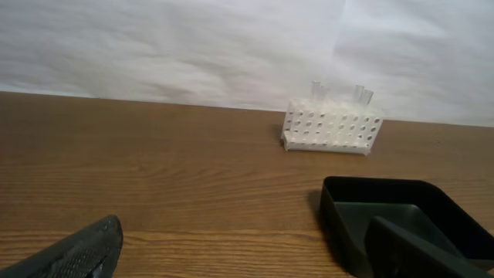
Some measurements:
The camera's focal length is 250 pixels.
Operator: Where, right or left, would the black tray at (x=409, y=201) be in a top-bottom flipped copy of the picture? Answer in JSON.
Robot: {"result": "right"}
Operator: Someone sees this photo reflected in a mirror. Which half, left or right, should they look at to find the part of the black tray at (x=409, y=201)? Answer in JSON.
Robot: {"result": "left"}
